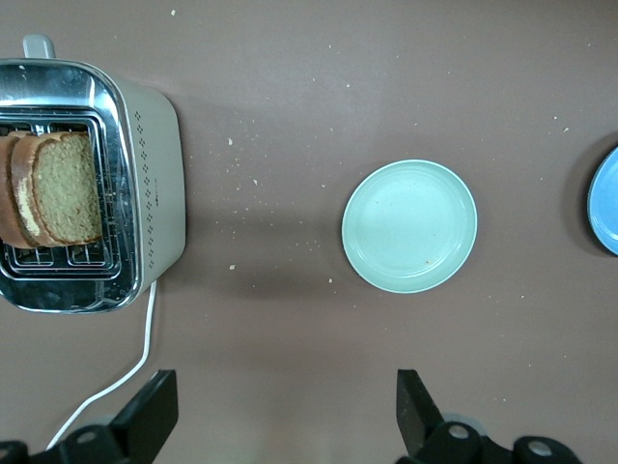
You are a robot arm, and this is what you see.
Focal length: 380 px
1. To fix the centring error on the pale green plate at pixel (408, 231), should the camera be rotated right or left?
right
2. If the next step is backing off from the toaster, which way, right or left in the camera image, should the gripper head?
right
